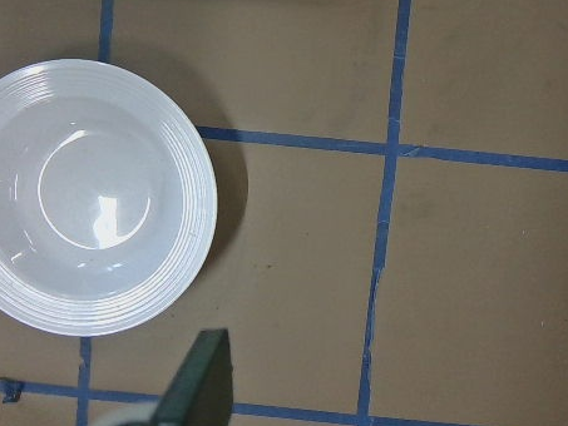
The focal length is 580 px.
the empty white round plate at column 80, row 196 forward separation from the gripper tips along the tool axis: 32.7 centimeters
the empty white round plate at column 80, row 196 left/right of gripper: left
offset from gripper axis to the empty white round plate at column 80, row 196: left 24.9 centimeters, down 3.5 centimeters
